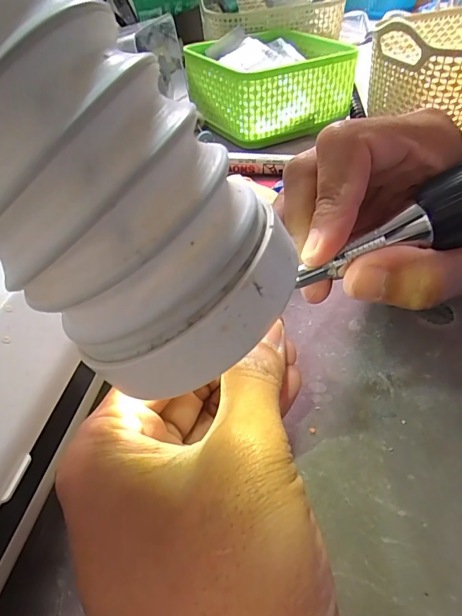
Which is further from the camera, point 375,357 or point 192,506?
point 375,357

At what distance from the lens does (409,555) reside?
0.143 meters

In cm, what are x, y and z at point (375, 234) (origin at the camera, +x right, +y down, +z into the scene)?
(5.2, -2.7, 15.0)

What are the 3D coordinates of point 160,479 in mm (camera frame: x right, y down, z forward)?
(-18, 43, 103)

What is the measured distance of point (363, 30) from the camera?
59.2 cm

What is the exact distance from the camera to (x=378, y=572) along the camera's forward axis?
140mm

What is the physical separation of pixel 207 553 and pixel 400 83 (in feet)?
1.237

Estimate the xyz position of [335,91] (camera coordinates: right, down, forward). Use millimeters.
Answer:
(97, -202, 387)

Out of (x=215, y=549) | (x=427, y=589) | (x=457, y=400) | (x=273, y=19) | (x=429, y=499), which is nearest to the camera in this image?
(x=215, y=549)

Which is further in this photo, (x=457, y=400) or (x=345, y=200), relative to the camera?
(x=457, y=400)

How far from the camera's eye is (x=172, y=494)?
98mm

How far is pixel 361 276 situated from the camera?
0.141 meters

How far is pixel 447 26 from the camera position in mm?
393

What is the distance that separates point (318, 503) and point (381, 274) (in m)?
0.088

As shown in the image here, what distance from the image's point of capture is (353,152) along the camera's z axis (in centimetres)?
13.9

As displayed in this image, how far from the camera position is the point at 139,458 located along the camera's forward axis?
11.3 centimetres

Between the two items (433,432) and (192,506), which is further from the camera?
(433,432)

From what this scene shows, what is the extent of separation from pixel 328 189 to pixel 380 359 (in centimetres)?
9.8

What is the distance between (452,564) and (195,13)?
0.640 metres

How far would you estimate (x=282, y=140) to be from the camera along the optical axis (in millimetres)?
390

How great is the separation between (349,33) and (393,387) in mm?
594

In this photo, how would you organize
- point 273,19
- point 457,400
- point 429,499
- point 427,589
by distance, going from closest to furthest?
point 427,589 < point 429,499 < point 457,400 < point 273,19

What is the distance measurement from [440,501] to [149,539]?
118 mm
